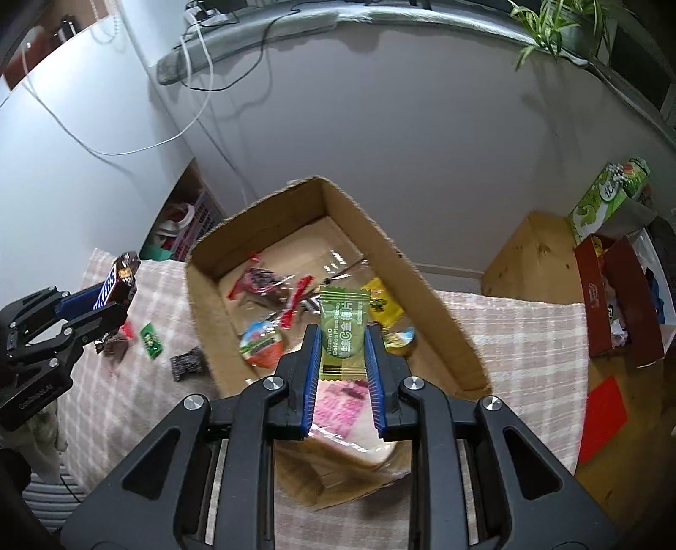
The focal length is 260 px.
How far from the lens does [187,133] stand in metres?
0.54

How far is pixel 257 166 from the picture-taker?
63.5 cm

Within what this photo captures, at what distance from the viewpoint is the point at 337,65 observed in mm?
364

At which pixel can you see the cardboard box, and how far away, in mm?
(427,292), 187 mm

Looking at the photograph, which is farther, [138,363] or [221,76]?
[221,76]

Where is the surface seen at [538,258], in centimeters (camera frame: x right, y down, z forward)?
(49.6, -2.1, 51.1)

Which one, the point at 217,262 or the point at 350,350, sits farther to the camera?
the point at 217,262

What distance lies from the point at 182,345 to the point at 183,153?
57.4cm

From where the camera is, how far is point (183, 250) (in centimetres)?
67.8

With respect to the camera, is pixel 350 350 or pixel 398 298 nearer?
pixel 350 350

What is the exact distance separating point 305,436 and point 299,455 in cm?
11.2

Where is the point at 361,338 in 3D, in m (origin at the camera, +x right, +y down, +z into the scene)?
(0.010, 0.032, 0.116)

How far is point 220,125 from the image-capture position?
1.692ft

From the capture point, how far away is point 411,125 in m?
0.46

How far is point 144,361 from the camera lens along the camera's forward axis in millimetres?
238

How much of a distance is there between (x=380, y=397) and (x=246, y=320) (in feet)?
0.66

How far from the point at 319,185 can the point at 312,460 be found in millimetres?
244

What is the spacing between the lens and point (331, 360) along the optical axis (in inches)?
4.43

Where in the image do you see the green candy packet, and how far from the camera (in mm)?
(343, 330), 116 mm
